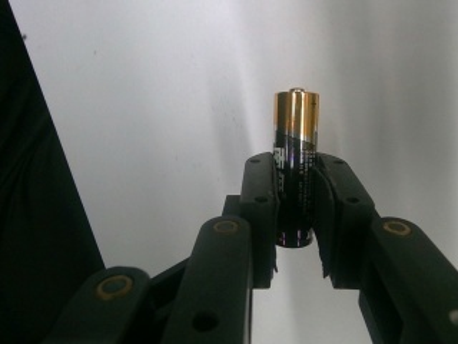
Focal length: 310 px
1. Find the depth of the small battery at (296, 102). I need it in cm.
9.6 cm.
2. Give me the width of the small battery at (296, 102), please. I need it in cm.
About 1.1 cm across.
